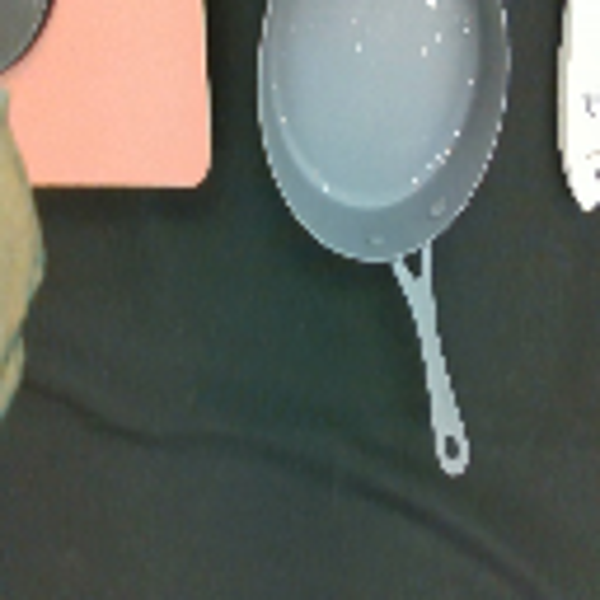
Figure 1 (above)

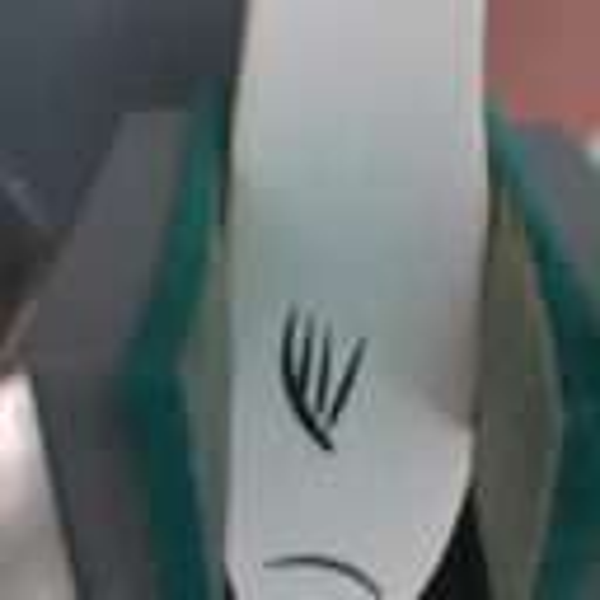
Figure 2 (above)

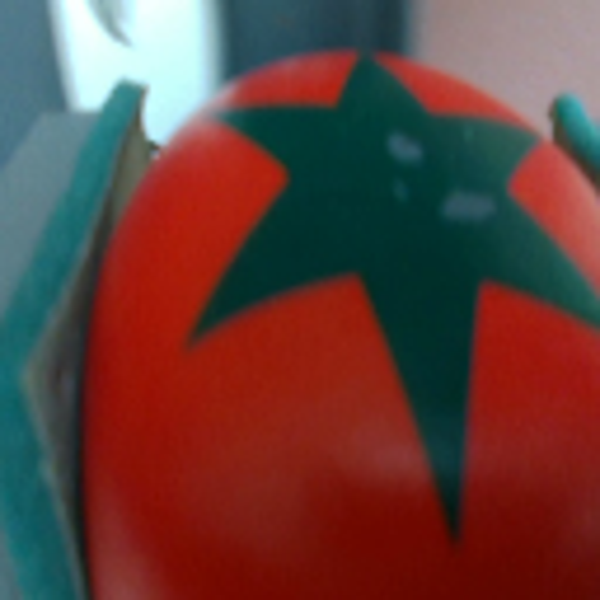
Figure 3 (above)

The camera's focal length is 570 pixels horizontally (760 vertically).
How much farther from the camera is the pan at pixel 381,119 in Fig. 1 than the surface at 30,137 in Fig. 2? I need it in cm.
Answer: 13.5 centimeters
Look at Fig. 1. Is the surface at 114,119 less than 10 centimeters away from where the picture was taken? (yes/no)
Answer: No
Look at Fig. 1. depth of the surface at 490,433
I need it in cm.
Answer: About 36.3 centimeters
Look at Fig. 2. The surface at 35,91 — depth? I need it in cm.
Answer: About 16.2 centimeters
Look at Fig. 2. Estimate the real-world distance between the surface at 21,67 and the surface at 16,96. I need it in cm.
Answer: About 0.6 centimeters
